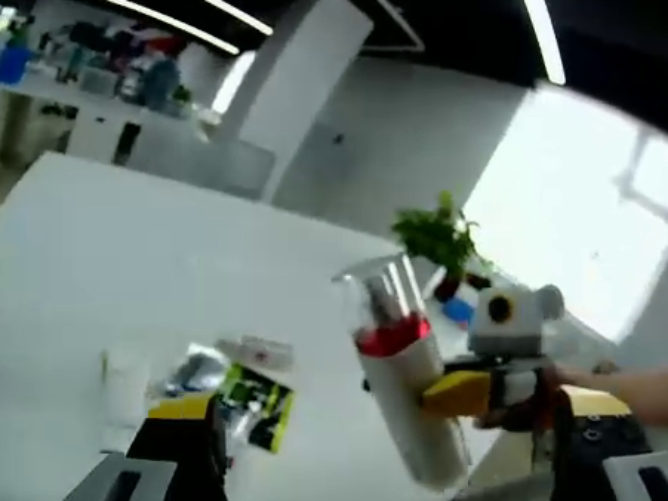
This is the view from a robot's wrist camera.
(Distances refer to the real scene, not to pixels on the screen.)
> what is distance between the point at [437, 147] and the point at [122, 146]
8.5 ft
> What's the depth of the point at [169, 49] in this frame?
13.3 ft
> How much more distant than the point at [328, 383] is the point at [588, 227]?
4.3 ft
